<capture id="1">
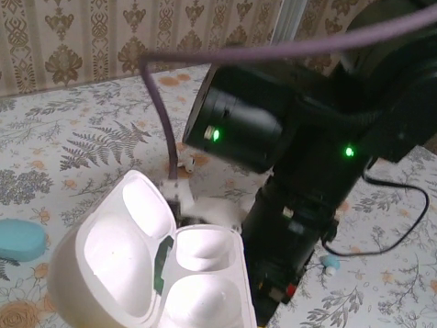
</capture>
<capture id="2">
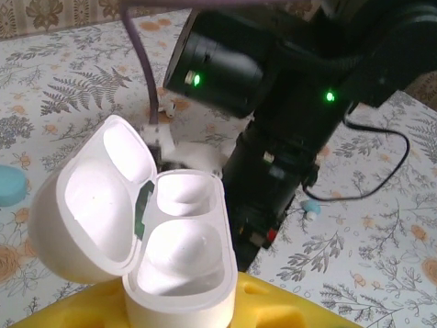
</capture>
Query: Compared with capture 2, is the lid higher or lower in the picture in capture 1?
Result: Lower.
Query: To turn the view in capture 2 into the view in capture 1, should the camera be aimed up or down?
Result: Up.
